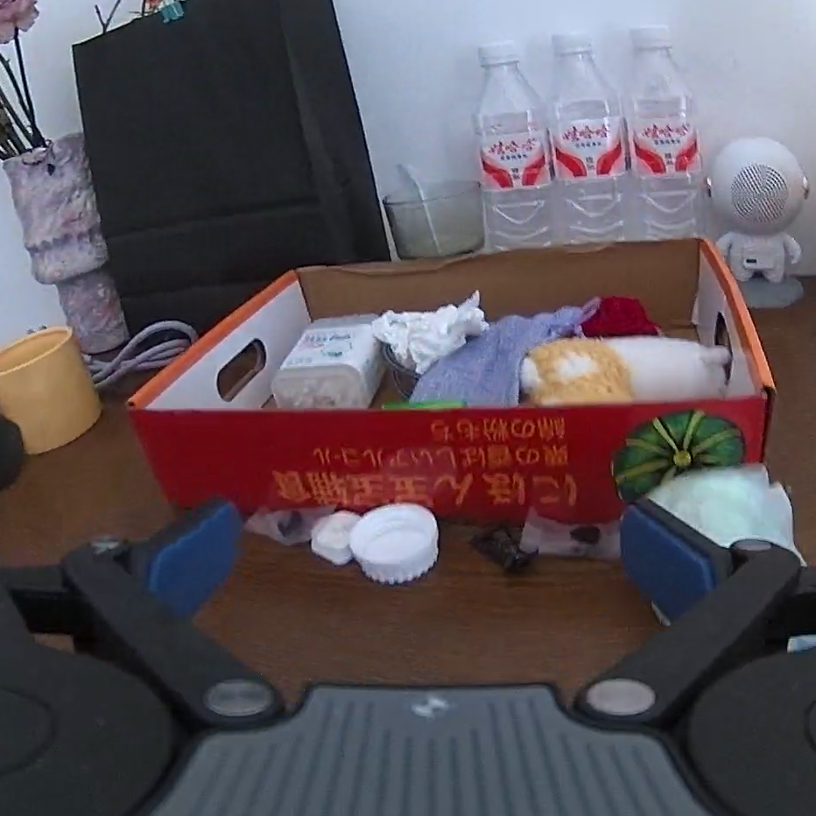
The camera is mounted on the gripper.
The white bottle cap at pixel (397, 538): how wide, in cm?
4.1 centimetres
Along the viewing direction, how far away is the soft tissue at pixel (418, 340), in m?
0.417 metres
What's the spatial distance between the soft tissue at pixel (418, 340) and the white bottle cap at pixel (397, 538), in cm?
15.6 centimetres
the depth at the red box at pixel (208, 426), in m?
0.323 metres
